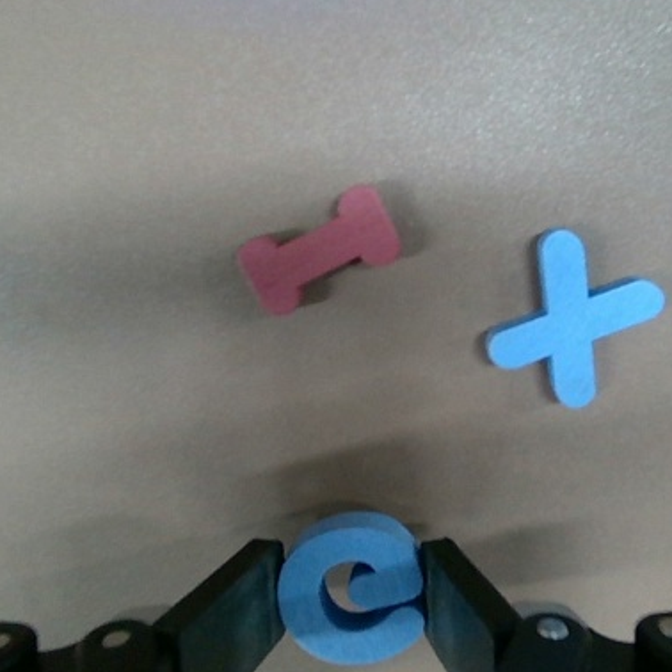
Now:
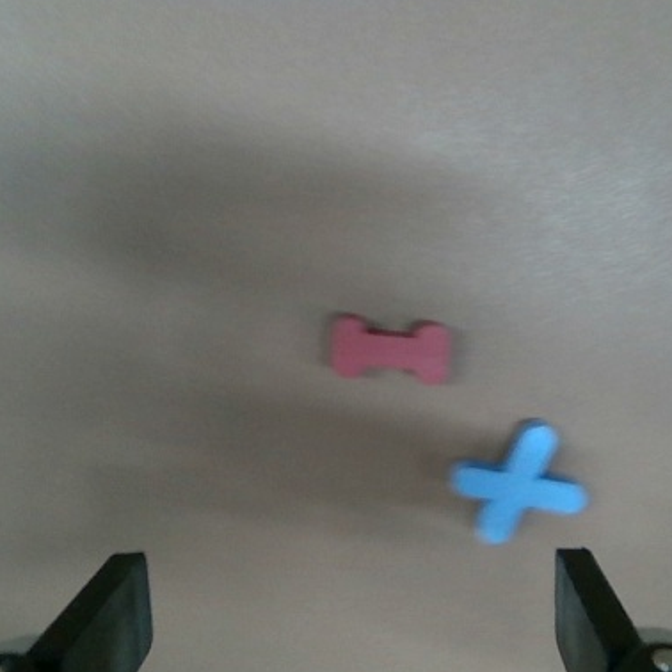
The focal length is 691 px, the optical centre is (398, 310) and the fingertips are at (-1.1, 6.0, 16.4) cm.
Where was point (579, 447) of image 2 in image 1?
[615, 233]
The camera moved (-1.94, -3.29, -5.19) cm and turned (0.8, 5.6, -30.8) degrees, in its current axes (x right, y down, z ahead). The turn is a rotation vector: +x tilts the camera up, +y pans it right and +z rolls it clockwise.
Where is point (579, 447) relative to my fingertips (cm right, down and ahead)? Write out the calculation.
In image 1: (615, 233)
Lens distortion: small
With the camera's turn undone = (615, 233) rotated by (-0.8, -5.6, 30.8) degrees = (552, 345)
Shift in y = 345 − 447 = -102 px
Pixels from centre = 345 − 310 = 35 px
Depth = (focal length × move down − pixels from centre × move ahead) / shift = (691 × (-3.29) − 35 × (-5.19)) / (-102) = (-2273.39 − (-181.65)) / (-102) = -2091.74 / (-102) = 20.5 cm
Right of the camera = (x − centre x) × depth / focal length = (579 − 398) × 20.5 / 691 = 5.4 cm
Down from the camera = (y − centre y) × depth / focal length = (447 − 310) × 20.5 / 691 = 4.1 cm
Offset = (right, down, depth) − fingertips = (5.4, 4.1, 20.5) − (-1.1, 6.0, 16.4) = (6.5, -1.9, 4.1) cm
Would the fingertips close on that exact spot? no
